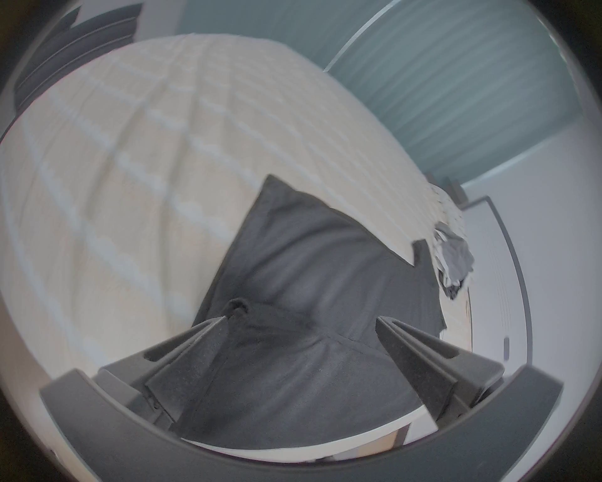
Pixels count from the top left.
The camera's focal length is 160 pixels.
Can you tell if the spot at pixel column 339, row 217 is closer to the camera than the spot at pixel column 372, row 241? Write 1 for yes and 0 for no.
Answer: 1
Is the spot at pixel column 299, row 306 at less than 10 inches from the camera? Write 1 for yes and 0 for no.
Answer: 1
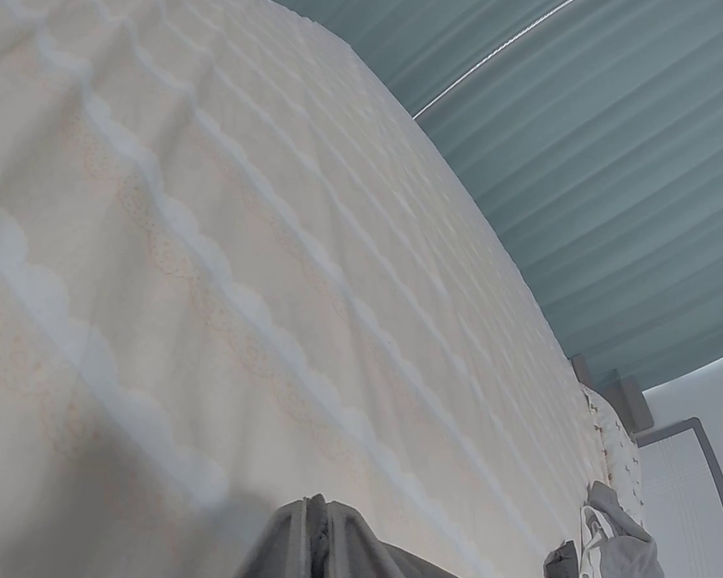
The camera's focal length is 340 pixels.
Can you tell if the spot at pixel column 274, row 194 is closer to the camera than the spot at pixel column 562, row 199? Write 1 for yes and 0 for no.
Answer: 1
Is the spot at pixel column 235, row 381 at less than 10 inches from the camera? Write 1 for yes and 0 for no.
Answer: 1
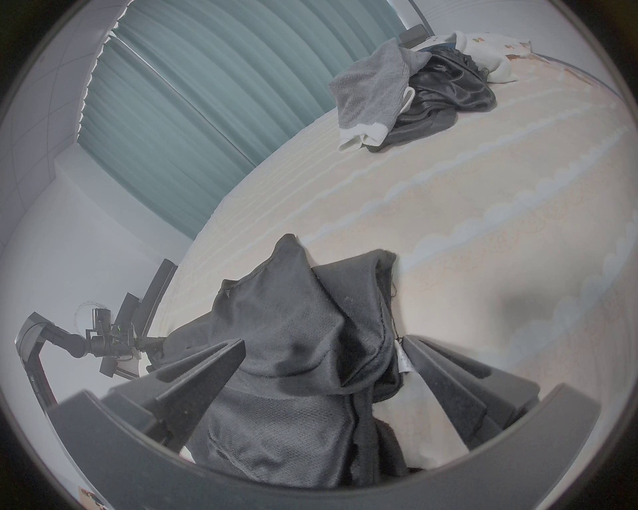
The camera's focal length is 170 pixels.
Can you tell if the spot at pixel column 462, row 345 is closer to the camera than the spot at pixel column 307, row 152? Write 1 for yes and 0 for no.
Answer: 1
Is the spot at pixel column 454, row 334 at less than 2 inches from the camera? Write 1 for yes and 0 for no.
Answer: 0
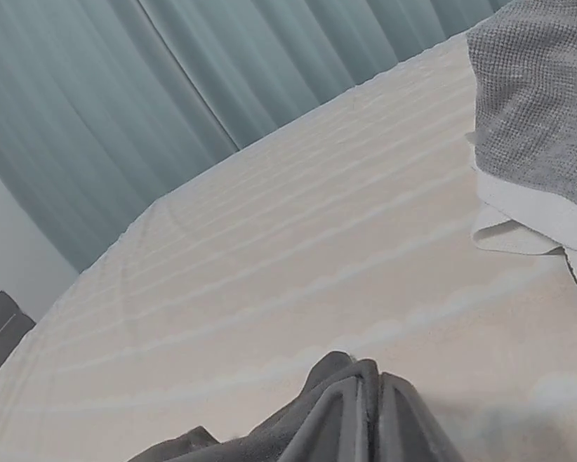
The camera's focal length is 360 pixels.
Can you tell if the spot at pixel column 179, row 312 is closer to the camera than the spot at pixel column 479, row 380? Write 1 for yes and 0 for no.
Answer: 0
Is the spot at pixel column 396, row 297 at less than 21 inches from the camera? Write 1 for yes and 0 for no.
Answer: 1
